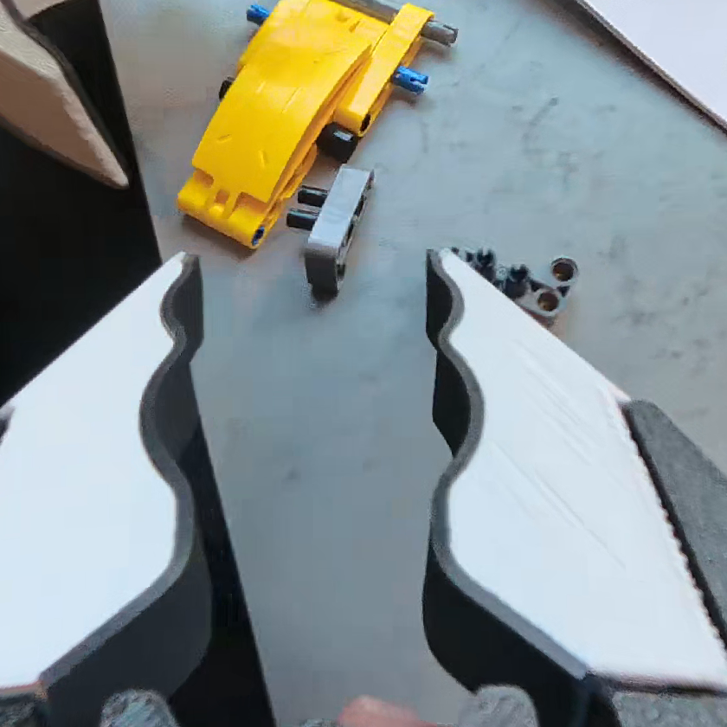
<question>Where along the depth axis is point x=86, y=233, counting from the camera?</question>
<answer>12.9 inches or so.</answer>
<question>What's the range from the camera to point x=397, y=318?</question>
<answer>Looks like 6.7 inches.</answer>
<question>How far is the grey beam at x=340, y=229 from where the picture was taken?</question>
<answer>The depth is 6.5 inches.</answer>
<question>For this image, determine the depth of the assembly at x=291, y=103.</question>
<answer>About 6.6 inches.</answer>
